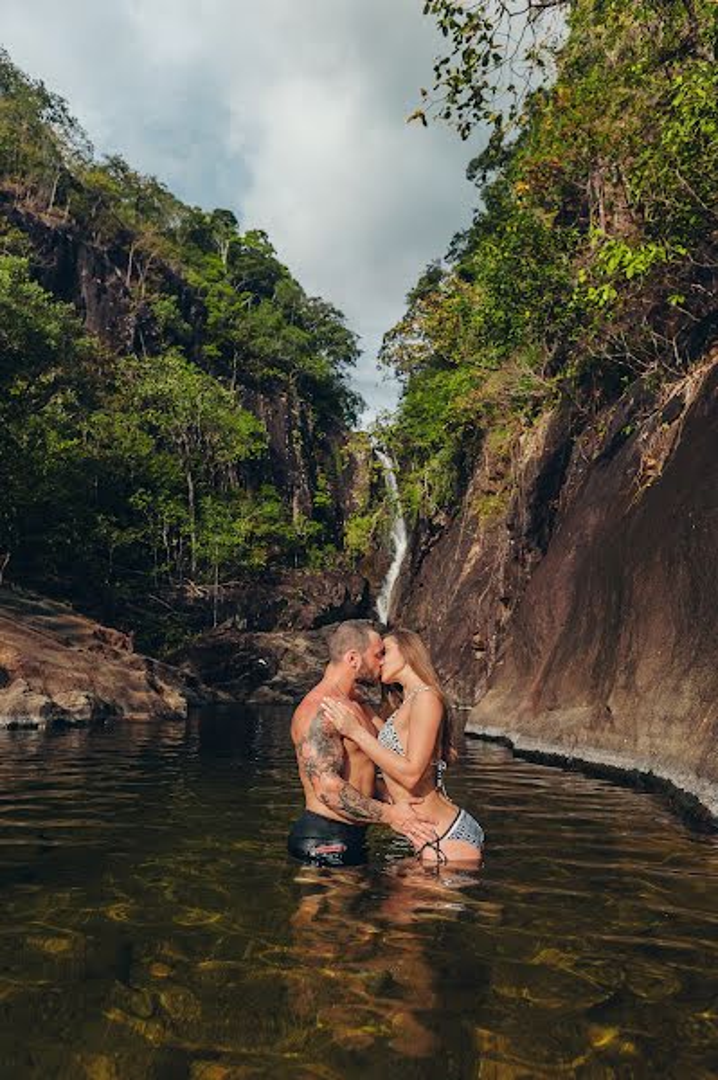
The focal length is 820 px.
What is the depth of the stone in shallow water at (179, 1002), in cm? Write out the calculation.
Edges: (159, 1004), (200, 1004)
Physical size ≈ 16.5 cm
Size in the image = 200 - 159 = 41 px
Distance from the camera = focal length × physical size / size in the image = 820 × 16.5 / 41 = 330.0 cm
